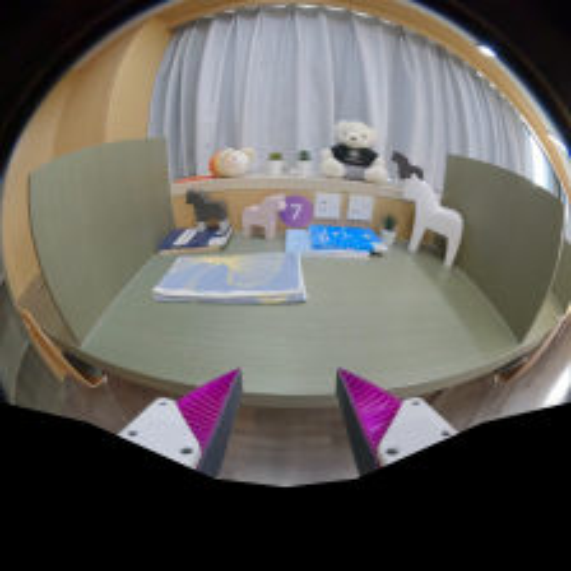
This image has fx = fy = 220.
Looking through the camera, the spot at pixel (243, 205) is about 73 centimetres away.
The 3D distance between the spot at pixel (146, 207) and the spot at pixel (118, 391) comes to 110 centimetres.
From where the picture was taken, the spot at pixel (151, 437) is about 6 centimetres away.
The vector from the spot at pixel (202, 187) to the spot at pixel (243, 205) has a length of 17 centimetres.
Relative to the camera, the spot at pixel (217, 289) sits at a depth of 47 centimetres.
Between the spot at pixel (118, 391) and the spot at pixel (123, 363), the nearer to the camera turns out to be the spot at pixel (123, 363).
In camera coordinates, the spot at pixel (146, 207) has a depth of 56 centimetres.
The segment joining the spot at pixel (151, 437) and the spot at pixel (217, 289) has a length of 42 centimetres.
